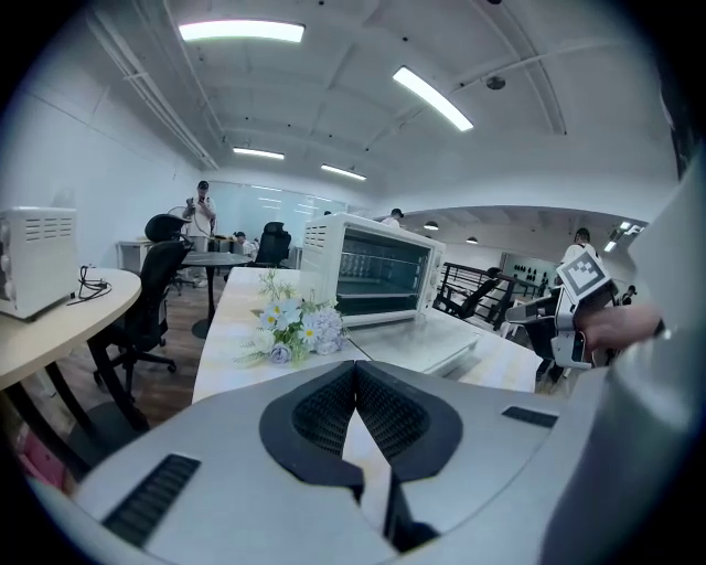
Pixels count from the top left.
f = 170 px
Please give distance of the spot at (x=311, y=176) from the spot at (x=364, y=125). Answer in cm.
~232.4 cm

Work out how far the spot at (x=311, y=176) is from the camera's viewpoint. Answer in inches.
~188.5 in

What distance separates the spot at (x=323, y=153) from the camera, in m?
~4.477 m

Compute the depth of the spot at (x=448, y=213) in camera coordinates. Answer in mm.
~4042 mm

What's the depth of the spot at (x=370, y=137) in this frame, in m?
~3.631 m

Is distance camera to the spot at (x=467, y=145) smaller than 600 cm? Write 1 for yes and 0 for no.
1

